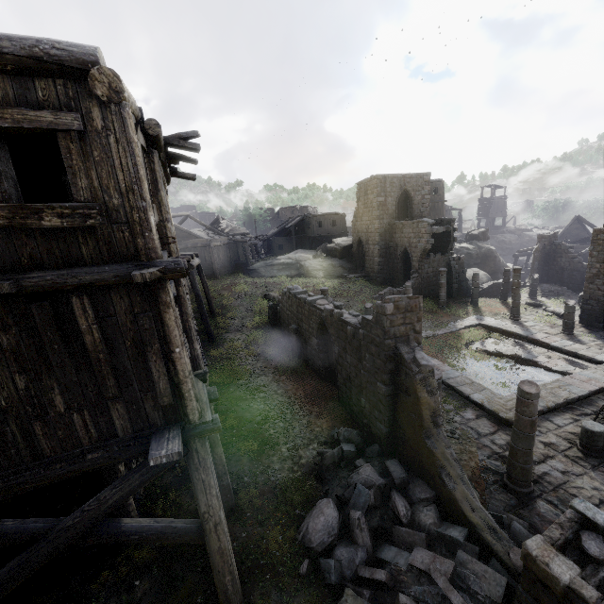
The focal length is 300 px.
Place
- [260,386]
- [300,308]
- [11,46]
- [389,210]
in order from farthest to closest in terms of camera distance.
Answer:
[389,210], [300,308], [260,386], [11,46]

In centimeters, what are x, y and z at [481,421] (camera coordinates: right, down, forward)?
(717, 476, 1204)

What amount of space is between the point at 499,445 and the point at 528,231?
54229 mm

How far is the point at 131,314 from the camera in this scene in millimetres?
4672

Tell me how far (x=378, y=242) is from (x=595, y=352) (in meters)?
18.2

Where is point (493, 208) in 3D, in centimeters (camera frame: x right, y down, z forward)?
(3682, -1809, 5819)

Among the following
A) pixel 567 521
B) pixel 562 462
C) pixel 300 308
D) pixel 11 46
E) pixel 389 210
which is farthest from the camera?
pixel 389 210

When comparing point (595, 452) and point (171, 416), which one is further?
point (595, 452)

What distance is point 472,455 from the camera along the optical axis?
34.1ft

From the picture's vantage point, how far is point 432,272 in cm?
2695

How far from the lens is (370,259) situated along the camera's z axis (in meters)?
32.1

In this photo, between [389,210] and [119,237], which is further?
[389,210]

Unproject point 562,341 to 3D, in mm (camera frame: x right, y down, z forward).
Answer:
(15378, 2308, 17797)

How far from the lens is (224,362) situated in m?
17.2

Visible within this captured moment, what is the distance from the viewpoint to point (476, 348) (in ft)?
62.4

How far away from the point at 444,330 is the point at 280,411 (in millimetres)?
14164

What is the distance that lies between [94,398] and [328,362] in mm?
11246

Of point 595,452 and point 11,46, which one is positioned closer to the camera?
point 11,46

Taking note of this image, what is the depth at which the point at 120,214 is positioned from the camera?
4.42m

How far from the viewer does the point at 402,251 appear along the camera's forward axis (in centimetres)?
2834

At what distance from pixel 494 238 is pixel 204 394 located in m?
60.8

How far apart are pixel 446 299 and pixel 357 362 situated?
19.5m

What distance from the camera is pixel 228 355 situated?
58.4 feet
